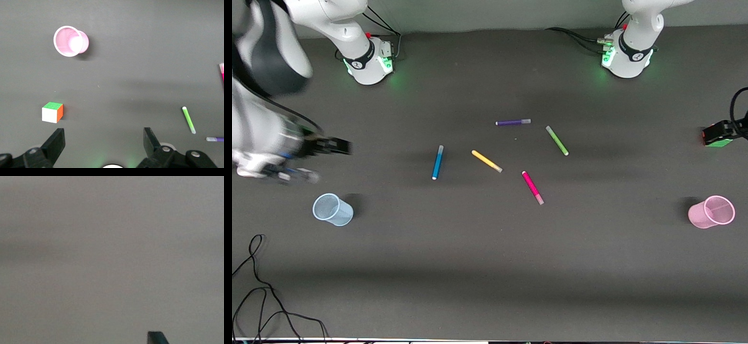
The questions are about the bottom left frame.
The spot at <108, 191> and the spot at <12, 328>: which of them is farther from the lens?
spot at <12, 328>
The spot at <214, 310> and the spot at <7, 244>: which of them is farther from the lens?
spot at <214, 310>
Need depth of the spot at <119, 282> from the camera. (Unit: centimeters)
51.0
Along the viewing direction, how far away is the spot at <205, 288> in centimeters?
52.4
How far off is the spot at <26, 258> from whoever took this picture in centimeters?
47.8
